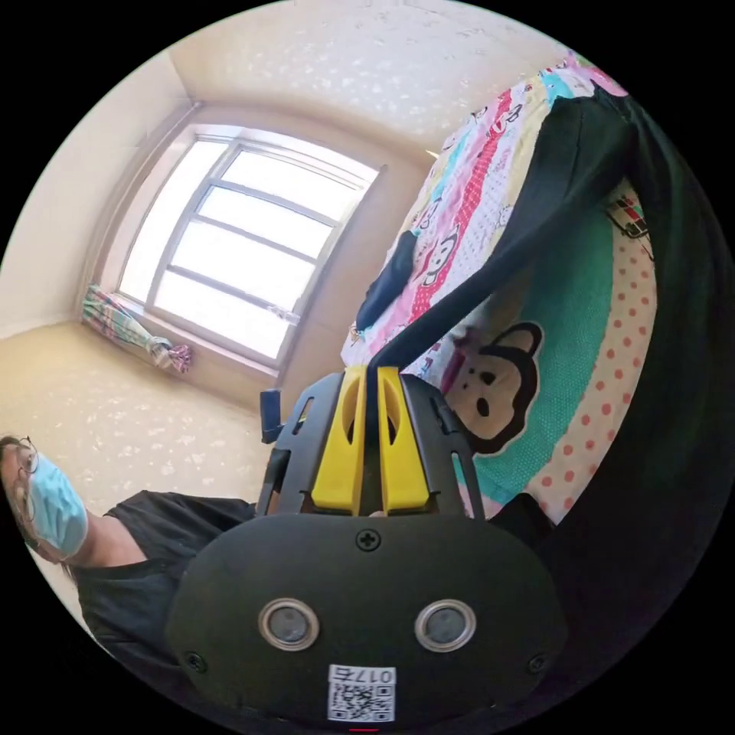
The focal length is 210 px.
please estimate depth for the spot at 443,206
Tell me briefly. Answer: Its depth is about 0.57 metres.
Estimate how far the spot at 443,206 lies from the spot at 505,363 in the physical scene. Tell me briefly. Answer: approx 0.68 metres
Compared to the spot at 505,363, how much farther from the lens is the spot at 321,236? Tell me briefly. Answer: by 1.26 metres
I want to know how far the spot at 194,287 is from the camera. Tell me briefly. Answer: About 1.31 metres.
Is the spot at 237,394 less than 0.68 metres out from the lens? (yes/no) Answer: no
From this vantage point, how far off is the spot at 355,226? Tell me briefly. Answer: Maybe 1.30 metres.
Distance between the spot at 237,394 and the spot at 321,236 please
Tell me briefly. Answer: Looks like 1.39 metres.
